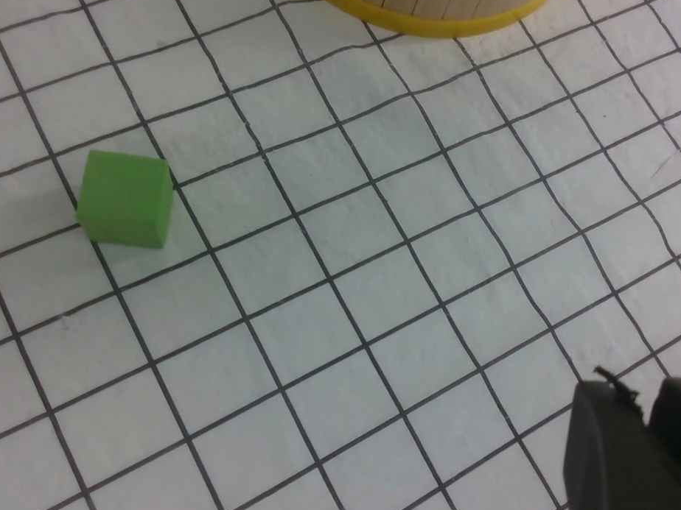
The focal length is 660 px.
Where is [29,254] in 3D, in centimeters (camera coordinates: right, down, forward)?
(-15.5, 0.0, 34.3)

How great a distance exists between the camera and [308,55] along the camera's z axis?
41.0cm

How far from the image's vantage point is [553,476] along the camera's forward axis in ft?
1.13

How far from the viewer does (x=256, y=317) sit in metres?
0.35

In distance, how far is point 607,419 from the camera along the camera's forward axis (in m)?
0.10

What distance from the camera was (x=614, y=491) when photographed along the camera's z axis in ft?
0.27

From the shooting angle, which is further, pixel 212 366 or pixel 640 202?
pixel 640 202

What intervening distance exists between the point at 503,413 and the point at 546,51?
246mm

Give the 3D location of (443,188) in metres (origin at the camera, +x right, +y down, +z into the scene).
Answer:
(0.061, -0.040, 0.394)

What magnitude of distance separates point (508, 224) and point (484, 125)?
68mm

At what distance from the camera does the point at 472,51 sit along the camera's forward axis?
1.415 feet

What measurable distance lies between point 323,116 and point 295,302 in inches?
4.58

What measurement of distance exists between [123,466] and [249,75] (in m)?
0.23

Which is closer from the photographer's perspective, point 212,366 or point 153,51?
point 212,366

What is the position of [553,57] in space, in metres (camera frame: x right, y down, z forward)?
(0.143, -0.133, 0.442)

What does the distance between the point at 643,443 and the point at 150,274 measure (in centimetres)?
29.3

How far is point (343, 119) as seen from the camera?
39.9 centimetres

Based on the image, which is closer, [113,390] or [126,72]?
[113,390]

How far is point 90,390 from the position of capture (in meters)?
0.33

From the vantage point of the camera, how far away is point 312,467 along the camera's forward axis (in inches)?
12.93

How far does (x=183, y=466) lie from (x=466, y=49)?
30.3cm
